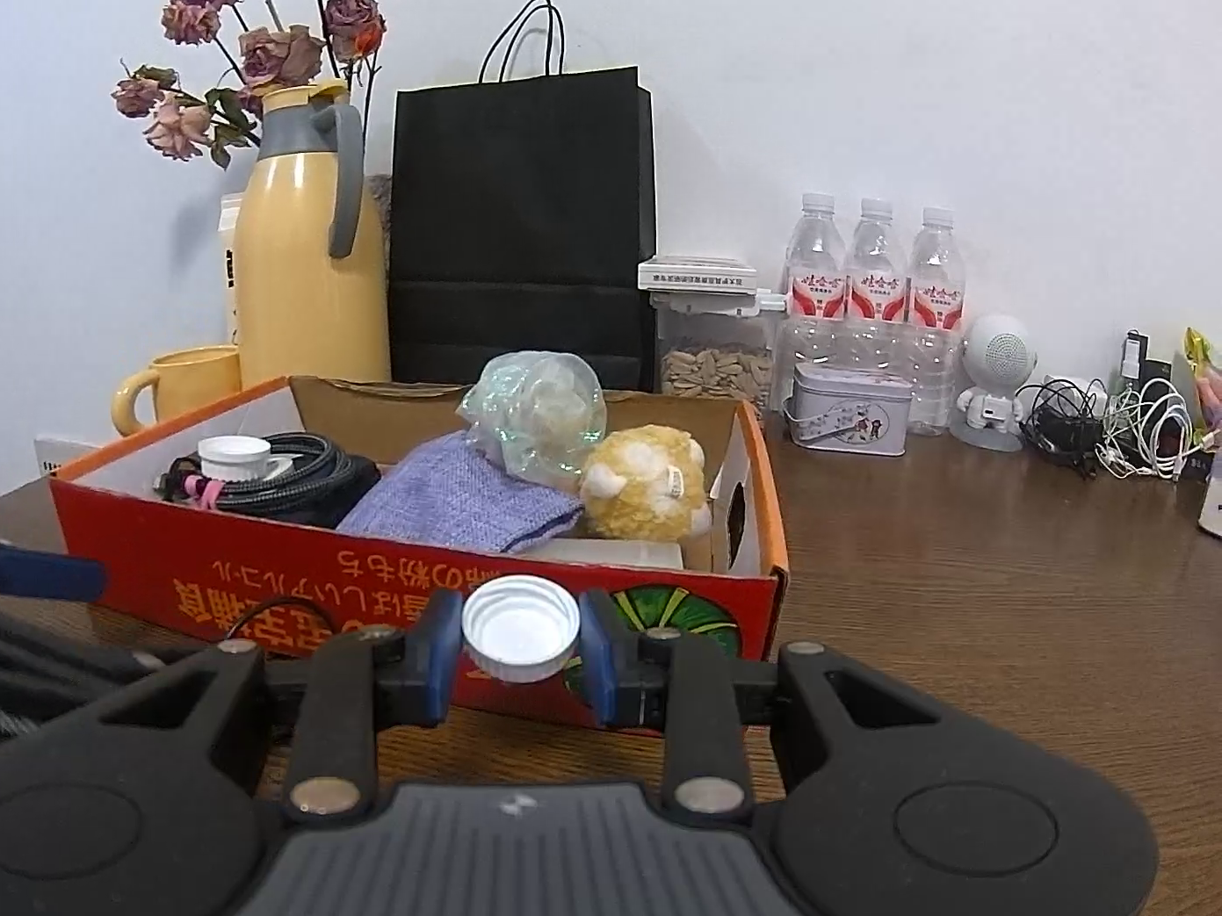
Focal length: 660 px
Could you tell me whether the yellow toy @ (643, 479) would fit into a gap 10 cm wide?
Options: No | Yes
Yes

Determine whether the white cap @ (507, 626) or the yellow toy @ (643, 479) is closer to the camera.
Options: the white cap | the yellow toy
the white cap

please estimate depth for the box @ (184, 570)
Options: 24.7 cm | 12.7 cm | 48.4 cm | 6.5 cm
24.7 cm

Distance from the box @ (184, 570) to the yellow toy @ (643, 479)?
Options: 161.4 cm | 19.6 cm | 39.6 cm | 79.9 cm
19.6 cm

